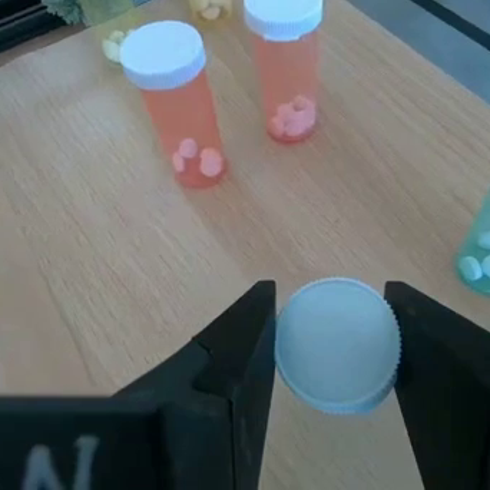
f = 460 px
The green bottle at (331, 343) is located 20 millimeters from the end effector's fingertips.
